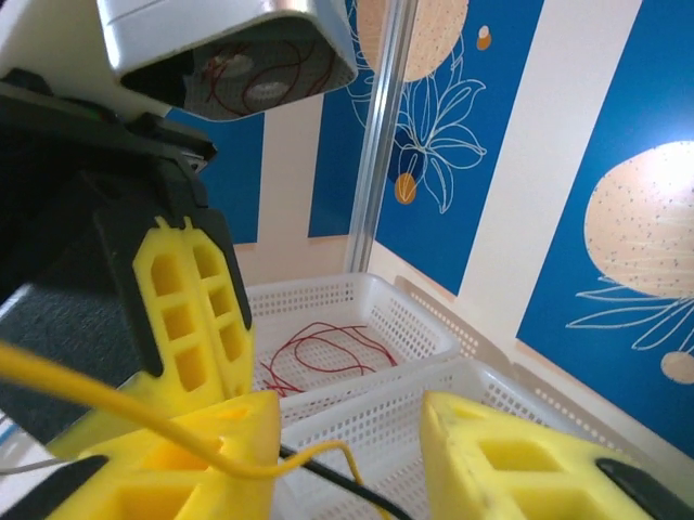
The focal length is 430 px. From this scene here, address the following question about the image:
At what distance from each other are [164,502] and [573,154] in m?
0.594

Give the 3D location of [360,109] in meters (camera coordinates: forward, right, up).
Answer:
(0.806, 0.030, 0.285)

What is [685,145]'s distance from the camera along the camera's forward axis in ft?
1.430

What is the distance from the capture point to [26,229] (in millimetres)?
94

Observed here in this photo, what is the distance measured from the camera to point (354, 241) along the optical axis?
0.919m

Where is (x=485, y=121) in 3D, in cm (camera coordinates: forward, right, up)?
(64.2, 21.3, 20.9)

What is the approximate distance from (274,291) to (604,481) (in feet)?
2.191

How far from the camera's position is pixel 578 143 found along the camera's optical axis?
528 millimetres

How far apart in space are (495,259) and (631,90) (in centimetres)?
27.8

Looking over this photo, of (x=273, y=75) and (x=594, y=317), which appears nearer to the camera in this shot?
(x=273, y=75)

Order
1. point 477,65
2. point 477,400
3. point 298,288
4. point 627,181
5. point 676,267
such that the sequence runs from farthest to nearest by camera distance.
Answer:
1. point 298,288
2. point 477,65
3. point 477,400
4. point 627,181
5. point 676,267

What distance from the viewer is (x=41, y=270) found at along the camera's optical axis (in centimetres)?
9.3

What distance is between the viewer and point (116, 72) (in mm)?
78

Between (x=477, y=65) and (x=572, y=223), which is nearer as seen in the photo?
(x=572, y=223)

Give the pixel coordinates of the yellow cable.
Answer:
[119,406]

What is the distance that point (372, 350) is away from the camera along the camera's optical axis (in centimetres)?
75.4

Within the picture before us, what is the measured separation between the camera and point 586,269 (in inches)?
21.09

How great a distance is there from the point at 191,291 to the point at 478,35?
675 millimetres
